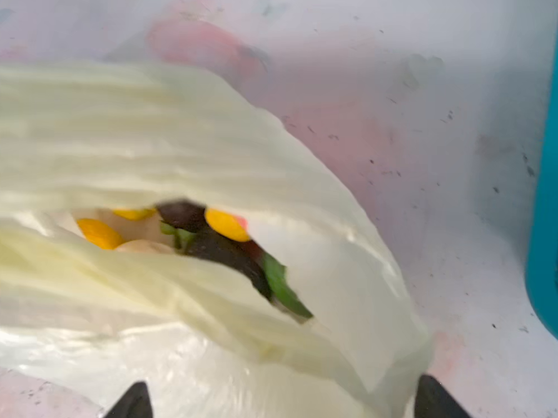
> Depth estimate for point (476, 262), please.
31.4 centimetres
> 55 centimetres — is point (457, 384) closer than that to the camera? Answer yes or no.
Yes
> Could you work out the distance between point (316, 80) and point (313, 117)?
4.5 centimetres
